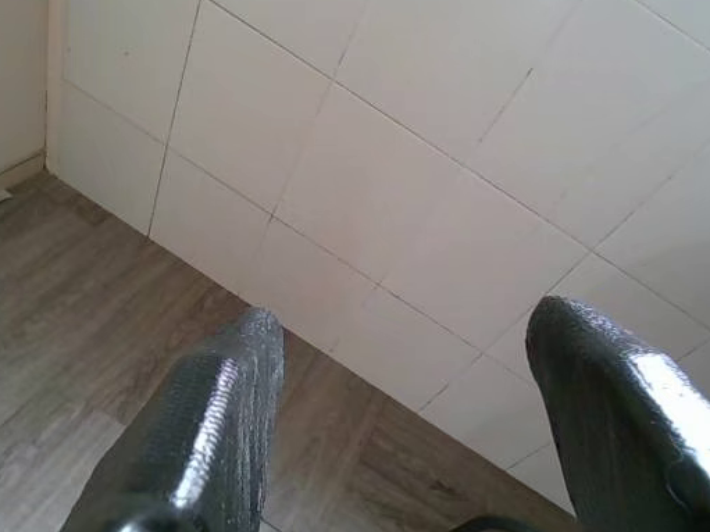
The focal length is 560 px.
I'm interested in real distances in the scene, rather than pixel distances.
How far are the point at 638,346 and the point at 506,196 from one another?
25.83 inches

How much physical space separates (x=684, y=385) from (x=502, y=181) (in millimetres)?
657

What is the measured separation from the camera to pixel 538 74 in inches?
24.06

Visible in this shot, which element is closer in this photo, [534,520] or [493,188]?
[493,188]

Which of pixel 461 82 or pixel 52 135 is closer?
pixel 461 82

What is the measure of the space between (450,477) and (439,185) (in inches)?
20.32

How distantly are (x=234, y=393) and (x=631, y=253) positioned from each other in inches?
28.19

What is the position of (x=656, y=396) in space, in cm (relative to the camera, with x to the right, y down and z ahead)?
(3.5, 1.5, 6.4)

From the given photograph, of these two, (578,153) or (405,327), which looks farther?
(405,327)

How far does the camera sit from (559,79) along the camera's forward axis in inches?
23.85

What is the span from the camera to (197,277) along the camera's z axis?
0.986 meters

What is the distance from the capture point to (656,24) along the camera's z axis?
1.798 feet

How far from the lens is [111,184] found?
3.130 ft

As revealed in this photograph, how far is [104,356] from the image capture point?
81.9 cm

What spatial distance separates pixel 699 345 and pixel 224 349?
2.648 ft

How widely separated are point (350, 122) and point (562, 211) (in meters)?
0.287

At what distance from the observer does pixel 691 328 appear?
718 millimetres

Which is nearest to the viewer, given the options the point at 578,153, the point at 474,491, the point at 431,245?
the point at 578,153

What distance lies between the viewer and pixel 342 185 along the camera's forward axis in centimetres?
78.8

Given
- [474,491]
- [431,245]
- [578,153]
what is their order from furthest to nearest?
[474,491], [431,245], [578,153]

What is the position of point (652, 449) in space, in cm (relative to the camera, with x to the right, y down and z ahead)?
(3.3, 2.0, 6.1)

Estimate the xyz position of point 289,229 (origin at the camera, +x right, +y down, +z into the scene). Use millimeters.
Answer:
(-100, -55, 870)

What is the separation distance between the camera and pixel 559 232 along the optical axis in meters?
0.709
